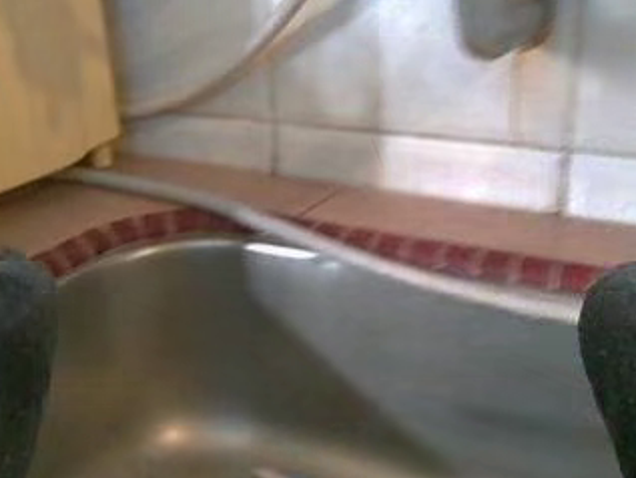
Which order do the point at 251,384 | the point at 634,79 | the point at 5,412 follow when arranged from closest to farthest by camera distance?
the point at 5,412 < the point at 634,79 < the point at 251,384

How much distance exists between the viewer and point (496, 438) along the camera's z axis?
433mm

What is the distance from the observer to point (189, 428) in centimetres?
50.1

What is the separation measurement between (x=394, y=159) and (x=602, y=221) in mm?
128

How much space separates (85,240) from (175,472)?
154mm

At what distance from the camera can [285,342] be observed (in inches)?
18.90

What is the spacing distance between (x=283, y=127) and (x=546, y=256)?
20.3cm

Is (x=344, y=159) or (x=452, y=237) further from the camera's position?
(x=344, y=159)

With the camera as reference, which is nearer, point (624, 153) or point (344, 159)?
point (624, 153)

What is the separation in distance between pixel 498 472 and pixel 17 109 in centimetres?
35.0

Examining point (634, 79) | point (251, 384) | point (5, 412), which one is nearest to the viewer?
point (5, 412)

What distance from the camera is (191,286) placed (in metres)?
0.482

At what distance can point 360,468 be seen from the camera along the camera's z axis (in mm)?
473

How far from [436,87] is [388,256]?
11.0 cm

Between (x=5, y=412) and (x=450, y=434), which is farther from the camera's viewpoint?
(x=450, y=434)

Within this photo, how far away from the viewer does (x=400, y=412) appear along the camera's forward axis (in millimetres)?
459

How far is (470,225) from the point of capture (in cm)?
46.0

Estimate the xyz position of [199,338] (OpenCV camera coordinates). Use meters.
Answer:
(-0.074, 0.061, 0.490)

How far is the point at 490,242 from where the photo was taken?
0.439 m

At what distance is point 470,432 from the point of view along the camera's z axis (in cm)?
43.9

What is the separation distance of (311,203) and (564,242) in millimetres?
151

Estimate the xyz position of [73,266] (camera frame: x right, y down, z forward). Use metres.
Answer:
(-0.140, 0.016, 0.450)

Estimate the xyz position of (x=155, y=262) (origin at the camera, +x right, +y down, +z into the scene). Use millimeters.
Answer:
(-98, 14, 475)
